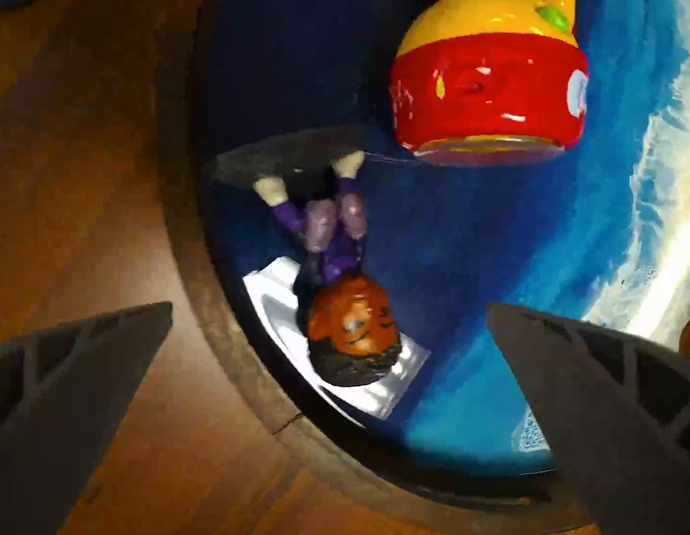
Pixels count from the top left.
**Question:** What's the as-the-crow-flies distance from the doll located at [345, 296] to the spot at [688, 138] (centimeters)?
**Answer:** 23.7 cm

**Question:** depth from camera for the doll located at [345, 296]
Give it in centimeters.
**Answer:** 18.9 cm

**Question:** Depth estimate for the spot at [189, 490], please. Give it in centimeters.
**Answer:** 25.1 cm

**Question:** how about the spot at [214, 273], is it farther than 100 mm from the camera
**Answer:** yes

